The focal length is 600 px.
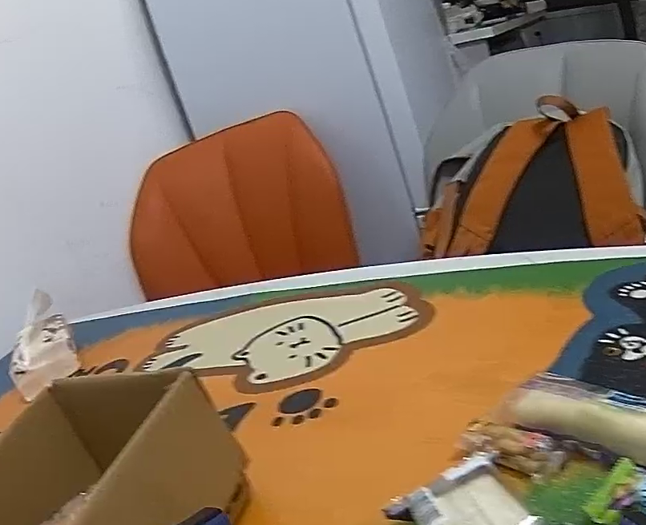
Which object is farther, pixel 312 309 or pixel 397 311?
pixel 312 309

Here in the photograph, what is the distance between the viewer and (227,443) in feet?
1.158

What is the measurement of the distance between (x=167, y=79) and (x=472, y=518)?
1.361 metres

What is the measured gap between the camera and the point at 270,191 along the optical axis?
1.261 metres

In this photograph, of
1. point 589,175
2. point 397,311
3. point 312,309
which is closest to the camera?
point 397,311

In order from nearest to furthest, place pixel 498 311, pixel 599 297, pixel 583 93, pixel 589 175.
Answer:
pixel 599 297 → pixel 498 311 → pixel 589 175 → pixel 583 93

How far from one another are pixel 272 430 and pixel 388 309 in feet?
0.576

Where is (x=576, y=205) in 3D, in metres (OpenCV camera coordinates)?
(0.338, -0.086, 0.761)

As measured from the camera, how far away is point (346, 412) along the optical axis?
433 millimetres

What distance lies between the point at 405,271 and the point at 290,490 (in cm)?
31.9

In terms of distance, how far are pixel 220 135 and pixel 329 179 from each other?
309mm

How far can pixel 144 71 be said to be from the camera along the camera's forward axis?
134.4 cm

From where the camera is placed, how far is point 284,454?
412mm

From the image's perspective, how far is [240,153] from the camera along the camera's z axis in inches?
50.67

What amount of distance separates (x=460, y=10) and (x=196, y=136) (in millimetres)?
1226

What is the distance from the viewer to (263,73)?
1.279 m

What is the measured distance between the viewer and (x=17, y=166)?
41.42 inches

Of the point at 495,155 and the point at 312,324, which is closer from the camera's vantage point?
the point at 312,324

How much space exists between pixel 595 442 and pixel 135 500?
24.9cm

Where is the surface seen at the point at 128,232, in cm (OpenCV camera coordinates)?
(-42.6, -7.7, 126.9)

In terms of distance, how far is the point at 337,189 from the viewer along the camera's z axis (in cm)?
118.6

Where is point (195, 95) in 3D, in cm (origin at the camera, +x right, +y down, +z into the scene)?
(-30.8, -39.9, 136.8)

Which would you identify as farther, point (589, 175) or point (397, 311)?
point (589, 175)
